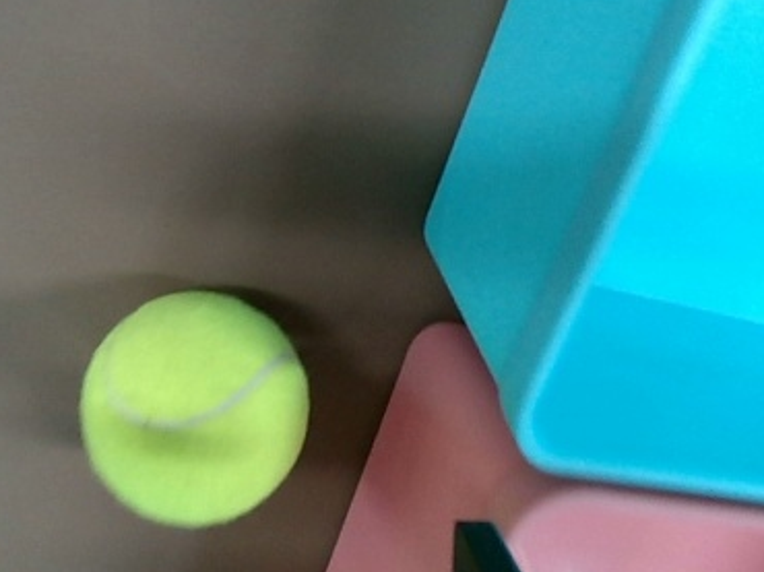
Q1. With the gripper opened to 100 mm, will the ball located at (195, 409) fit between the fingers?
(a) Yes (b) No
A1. a

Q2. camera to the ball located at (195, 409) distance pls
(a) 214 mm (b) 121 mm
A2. a

